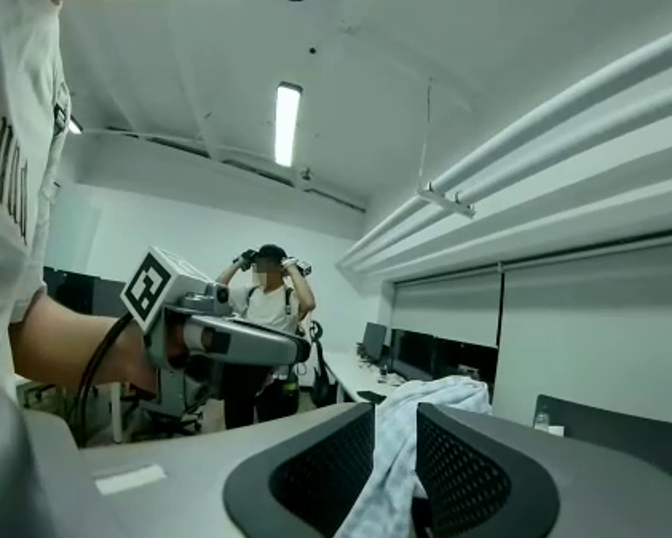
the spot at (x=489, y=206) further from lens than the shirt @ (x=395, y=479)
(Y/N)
Y.
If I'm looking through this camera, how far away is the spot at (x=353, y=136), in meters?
The camera is 2.665 meters from the spot at (x=353, y=136).
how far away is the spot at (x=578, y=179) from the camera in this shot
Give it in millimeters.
Roughly 718 millimeters from the viewpoint.
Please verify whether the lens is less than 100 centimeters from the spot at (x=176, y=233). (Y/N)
N.
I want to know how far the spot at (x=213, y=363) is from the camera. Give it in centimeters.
Roughly 22.8 centimeters.
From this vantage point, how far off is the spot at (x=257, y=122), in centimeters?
Roughly 283.1 centimeters.
